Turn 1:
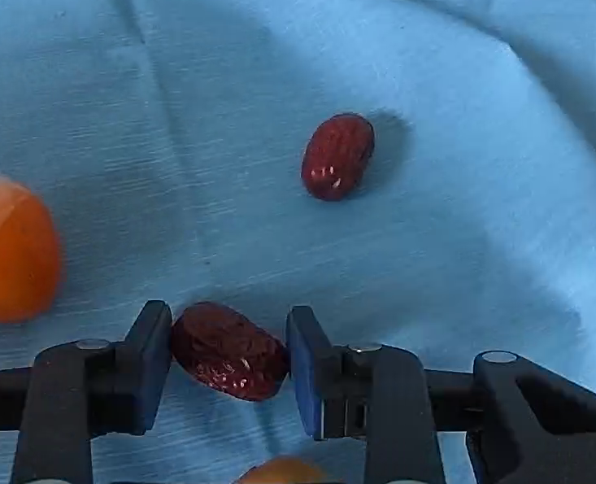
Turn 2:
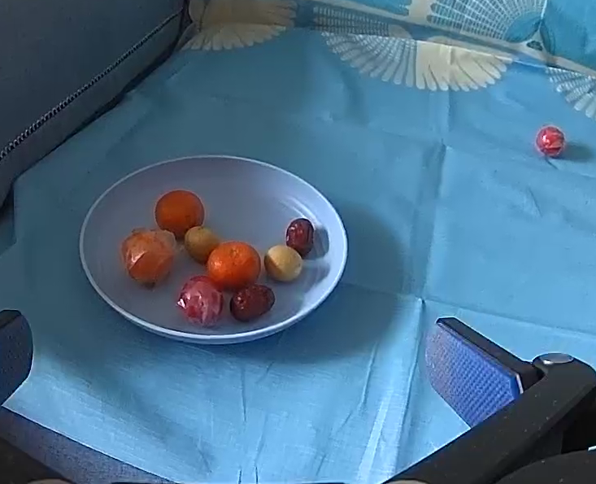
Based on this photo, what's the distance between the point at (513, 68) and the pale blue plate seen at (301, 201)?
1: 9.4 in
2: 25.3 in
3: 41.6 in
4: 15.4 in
4: 15.4 in
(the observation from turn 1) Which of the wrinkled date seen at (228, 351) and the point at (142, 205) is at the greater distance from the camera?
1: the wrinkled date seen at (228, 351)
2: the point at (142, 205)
2: the point at (142, 205)
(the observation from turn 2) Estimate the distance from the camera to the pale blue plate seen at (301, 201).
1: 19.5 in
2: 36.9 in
1: 19.5 in
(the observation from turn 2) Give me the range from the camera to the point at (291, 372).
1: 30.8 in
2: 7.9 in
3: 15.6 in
3: 15.6 in
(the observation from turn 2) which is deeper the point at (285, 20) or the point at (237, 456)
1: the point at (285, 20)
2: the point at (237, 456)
1: the point at (285, 20)
